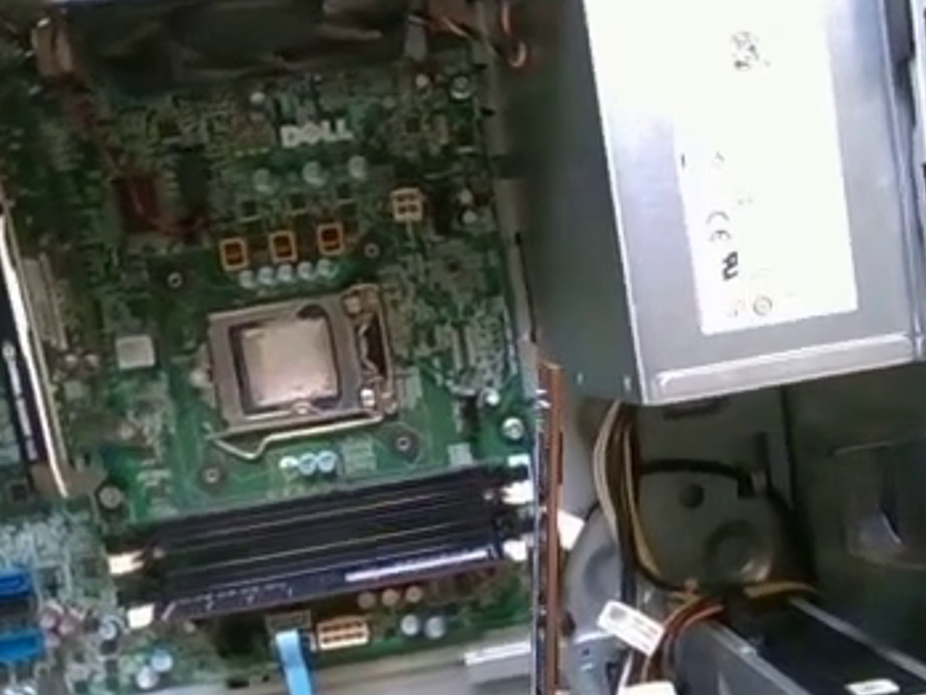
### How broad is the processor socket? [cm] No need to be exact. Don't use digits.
Seven centimetres.

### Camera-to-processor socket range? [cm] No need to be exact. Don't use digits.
Forty centimetres.

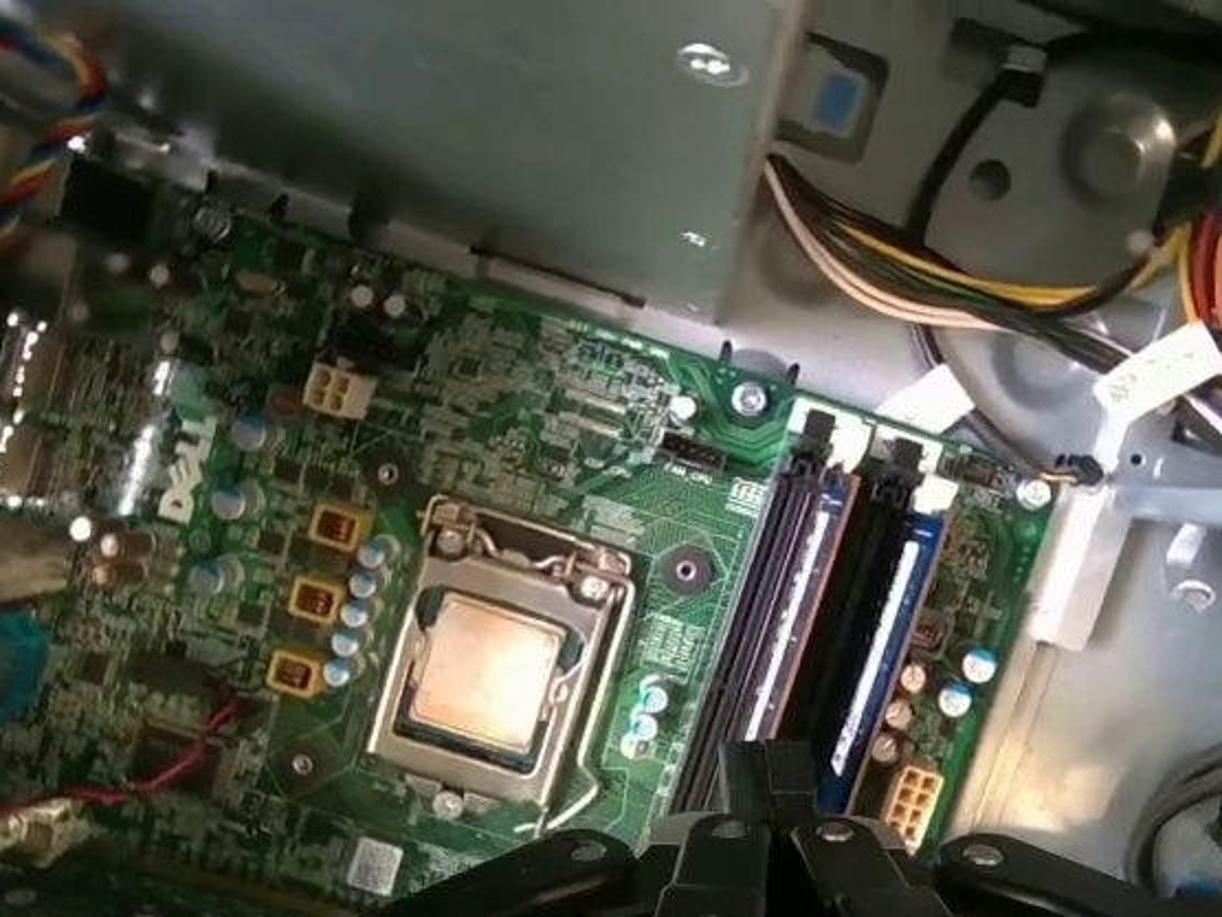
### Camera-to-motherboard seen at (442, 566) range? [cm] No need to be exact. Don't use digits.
Twenty centimetres.

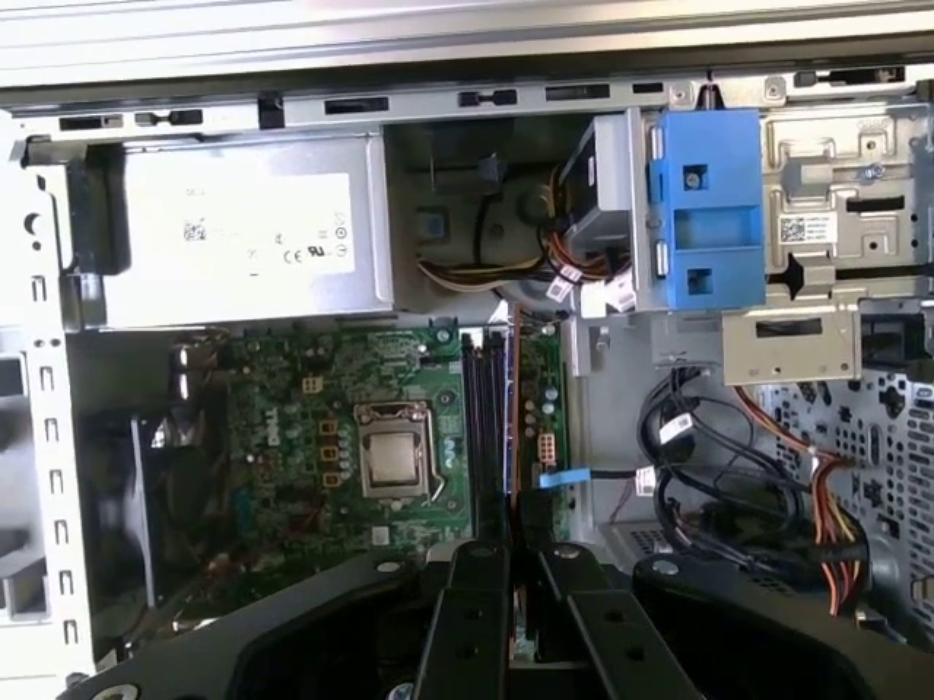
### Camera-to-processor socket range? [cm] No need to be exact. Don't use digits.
Forty centimetres.

